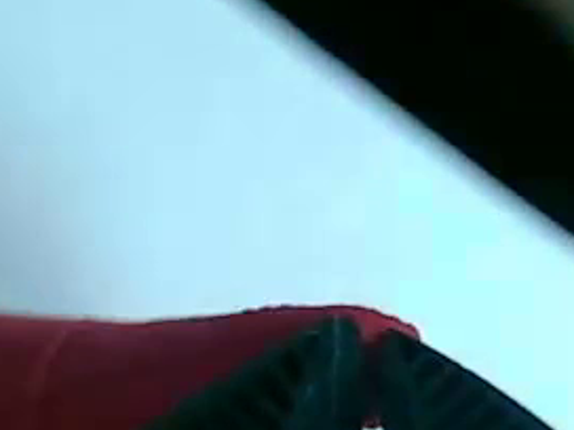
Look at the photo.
Is the spot at (x=321, y=22) less than 59 cm out from the lens?
Options: Yes | No
No
Is the spot at (x=184, y=81) less than 35 cm out from the lens?
Options: Yes | No
No
Is the spot at (x=45, y=106) less than 20 cm out from the lens?
Options: No | Yes
No
Is the spot at (x=89, y=108) less than 78 cm out from the lens?
Options: Yes | No
Yes
Is the spot at (x=524, y=294) less than 20 cm out from the lens?
Options: No | Yes
No
Is the spot at (x=342, y=41) less than 200 cm out from the lens?
Options: Yes | No
Yes
Determine the distance from the spot at (x=144, y=213) to the spot at (x=524, y=294).
Options: 33 cm | 61 cm | 17 cm | 115 cm
17 cm
